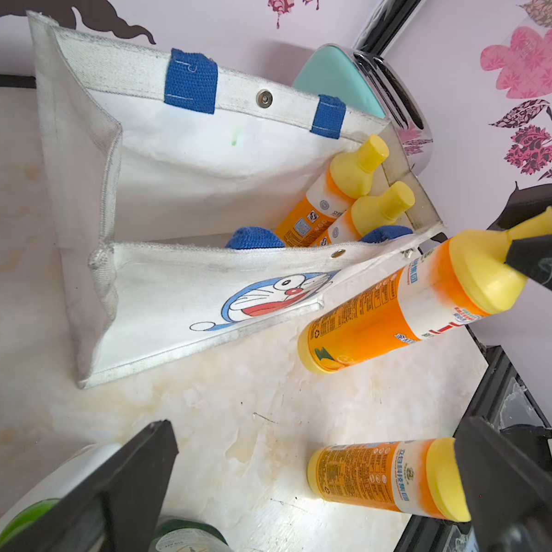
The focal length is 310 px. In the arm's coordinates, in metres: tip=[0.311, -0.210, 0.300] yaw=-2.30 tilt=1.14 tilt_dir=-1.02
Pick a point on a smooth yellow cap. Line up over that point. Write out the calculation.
Smooth yellow cap: at (443, 472)
Going straight down, the gripper lands at: (156, 470)
Gap right in the image ≈ 0.179 m
Gap up in the image ≈ -0.004 m
Image right, in the arm's axes = (cos(yaw), sin(yaw)) = (cos(-2.30), sin(-2.30)) = (-0.666, -0.746)
Image up, in the arm's axes = (-sin(yaw), cos(yaw)) = (0.746, -0.666)
Move = gap right × image right + gap up × image up = 0.179 × (-0.666, -0.746) + (-0.004) × (0.746, -0.666) = (-0.122, -0.131) m
Goal = tip + move = (0.311, -0.210) + (-0.122, -0.131) = (0.189, -0.341) m
Length of the move = √((-0.122)² + (-0.131)²) = 0.179 m
Lined up already (within 0.02 m)? 0.179 ≥ 0.02, so no
